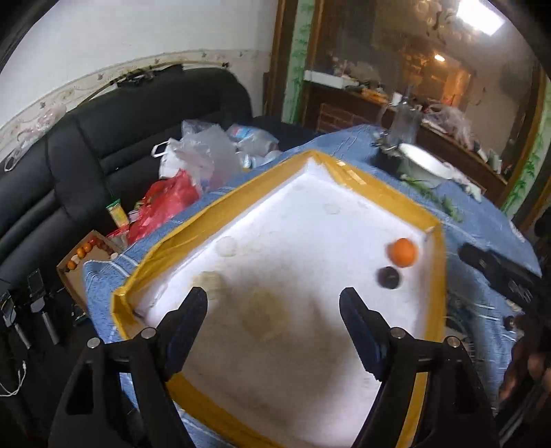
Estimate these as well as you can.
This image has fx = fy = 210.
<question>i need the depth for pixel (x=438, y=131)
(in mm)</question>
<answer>637mm</answer>
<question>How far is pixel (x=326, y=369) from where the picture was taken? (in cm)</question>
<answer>13.7cm</answer>
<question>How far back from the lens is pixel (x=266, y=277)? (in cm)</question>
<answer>18.7cm</answer>
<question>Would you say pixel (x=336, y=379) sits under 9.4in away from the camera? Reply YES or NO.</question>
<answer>YES</answer>
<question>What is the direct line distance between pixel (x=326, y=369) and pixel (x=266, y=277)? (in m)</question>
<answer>0.096m</answer>
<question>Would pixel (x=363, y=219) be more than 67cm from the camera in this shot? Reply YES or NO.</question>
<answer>NO</answer>
